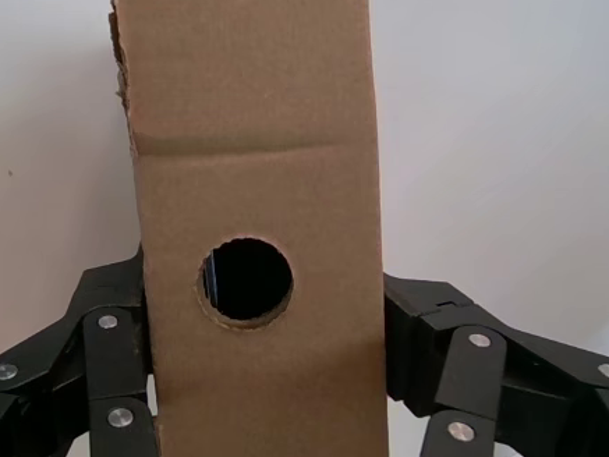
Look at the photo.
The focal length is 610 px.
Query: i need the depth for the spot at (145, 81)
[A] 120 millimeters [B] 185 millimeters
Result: A
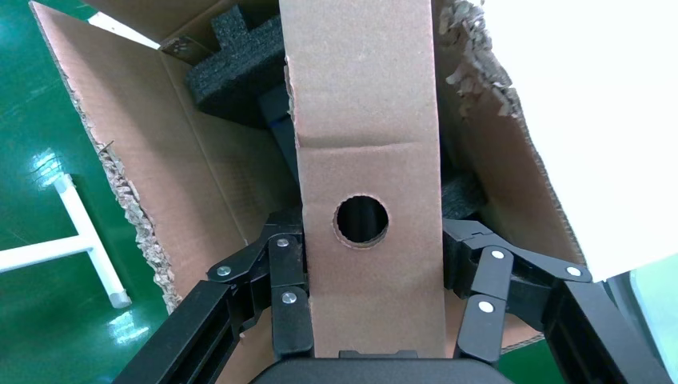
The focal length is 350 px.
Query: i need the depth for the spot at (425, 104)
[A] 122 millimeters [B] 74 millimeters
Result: A
